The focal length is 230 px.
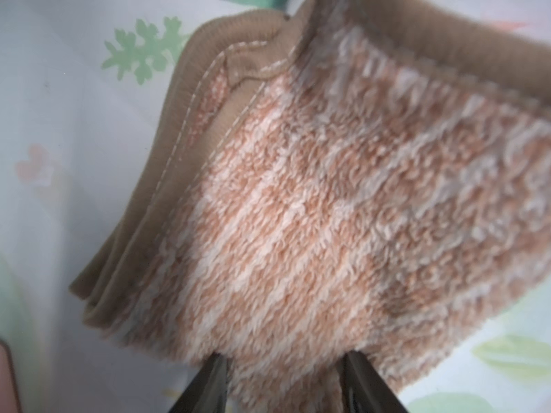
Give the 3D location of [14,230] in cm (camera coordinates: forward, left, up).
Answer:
(10.1, 10.7, -0.9)

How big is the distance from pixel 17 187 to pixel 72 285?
43mm

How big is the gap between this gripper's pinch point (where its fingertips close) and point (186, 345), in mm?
42

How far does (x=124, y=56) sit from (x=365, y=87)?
89mm

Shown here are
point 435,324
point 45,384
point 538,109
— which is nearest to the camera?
point 538,109

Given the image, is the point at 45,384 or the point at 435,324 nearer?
the point at 435,324

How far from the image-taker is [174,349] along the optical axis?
3.80 inches

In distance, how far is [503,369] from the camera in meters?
0.086

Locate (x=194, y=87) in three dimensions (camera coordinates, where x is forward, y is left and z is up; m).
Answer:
(0.089, 0.030, 0.041)

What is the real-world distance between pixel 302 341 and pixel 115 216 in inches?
3.46

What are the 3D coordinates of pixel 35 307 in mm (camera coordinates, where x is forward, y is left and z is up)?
(102, 101, -40)

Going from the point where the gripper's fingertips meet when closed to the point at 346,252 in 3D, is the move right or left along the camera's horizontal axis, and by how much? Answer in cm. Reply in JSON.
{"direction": "right", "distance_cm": 2.1}

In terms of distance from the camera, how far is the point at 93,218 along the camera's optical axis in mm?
97

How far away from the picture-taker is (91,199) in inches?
3.81

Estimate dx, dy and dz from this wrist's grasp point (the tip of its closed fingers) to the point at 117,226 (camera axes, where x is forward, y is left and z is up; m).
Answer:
(0.003, 0.068, 0.046)

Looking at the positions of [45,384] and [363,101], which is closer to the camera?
[363,101]

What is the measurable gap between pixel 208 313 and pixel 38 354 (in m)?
0.079

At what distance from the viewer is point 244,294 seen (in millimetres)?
90

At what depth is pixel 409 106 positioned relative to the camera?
60 millimetres

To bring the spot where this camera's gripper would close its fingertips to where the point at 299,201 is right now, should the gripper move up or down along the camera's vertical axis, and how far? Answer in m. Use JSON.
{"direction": "up", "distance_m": 0.055}

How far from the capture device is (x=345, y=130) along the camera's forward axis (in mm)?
70

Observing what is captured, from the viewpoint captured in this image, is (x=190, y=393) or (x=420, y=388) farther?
(x=420, y=388)

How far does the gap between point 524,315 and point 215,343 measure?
123mm

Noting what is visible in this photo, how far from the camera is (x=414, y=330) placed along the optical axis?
0.263ft

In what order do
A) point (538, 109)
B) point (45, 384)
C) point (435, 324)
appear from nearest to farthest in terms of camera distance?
point (538, 109) → point (435, 324) → point (45, 384)

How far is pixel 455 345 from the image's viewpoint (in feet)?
0.260

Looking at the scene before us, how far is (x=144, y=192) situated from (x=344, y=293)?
86 millimetres
